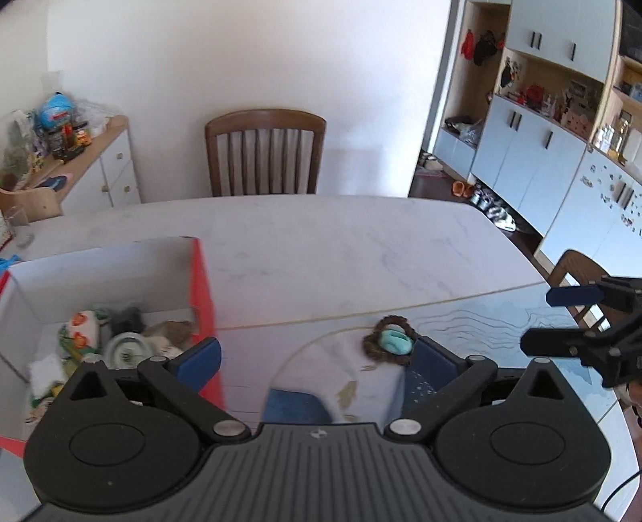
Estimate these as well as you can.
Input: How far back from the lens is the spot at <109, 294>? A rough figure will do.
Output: 301 mm
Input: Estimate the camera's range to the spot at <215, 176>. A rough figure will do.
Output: 1060 mm
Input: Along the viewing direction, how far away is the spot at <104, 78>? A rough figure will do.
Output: 735 mm
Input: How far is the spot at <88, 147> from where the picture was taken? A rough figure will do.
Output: 699 mm
